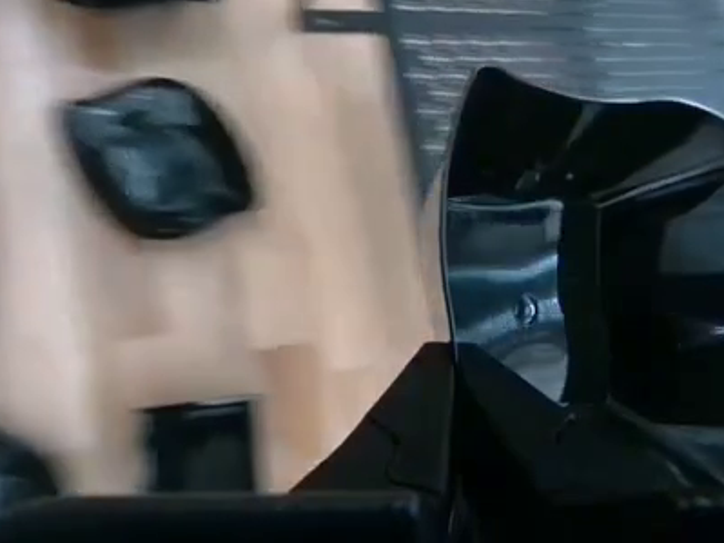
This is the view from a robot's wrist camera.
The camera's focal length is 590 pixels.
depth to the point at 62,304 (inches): 12.3
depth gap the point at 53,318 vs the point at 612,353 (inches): 6.7
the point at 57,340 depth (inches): 12.1
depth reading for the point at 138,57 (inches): 13.6
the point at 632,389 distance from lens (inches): 5.3
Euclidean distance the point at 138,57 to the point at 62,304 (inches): 5.8
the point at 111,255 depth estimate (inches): 12.7
